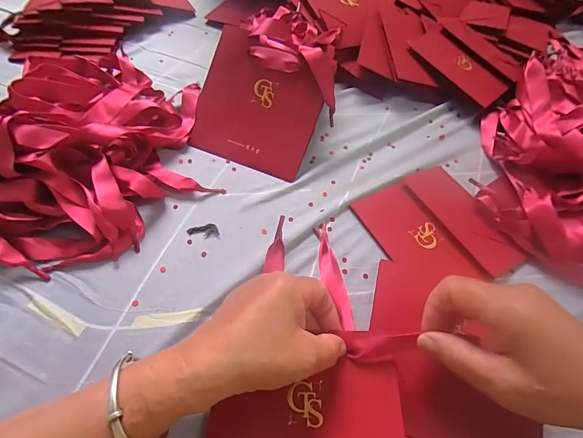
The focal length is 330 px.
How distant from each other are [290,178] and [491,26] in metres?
0.450

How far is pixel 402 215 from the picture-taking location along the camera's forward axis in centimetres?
36.2

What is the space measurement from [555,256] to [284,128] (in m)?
0.314

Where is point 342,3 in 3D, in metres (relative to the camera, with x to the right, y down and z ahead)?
(0.080, -0.339, 0.521)

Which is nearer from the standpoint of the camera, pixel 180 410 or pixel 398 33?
pixel 180 410

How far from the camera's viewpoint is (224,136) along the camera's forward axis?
15.76 inches

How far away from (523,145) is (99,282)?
49.4 centimetres

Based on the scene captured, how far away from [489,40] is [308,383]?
586 mm

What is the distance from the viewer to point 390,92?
49.5cm

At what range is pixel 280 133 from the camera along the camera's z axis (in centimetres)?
39.1

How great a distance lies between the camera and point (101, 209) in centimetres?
30.9

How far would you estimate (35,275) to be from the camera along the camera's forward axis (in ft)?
0.987

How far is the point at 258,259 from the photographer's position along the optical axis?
324 mm

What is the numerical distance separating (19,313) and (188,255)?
5.75 inches

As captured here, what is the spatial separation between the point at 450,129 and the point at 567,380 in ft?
1.170

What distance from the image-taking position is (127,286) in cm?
30.1

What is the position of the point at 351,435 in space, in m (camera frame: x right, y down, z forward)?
(0.042, 0.153, 0.233)

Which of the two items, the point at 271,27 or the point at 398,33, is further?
the point at 398,33

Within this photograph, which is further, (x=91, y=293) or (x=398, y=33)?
(x=398, y=33)

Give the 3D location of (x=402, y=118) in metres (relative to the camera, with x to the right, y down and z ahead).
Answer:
(0.155, -0.140, 0.461)

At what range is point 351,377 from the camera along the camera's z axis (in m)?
0.251

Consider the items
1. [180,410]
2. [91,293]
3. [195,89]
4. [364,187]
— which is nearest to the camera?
[180,410]

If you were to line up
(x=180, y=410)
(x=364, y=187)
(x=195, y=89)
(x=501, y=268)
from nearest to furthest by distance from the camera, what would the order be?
(x=180, y=410), (x=501, y=268), (x=364, y=187), (x=195, y=89)
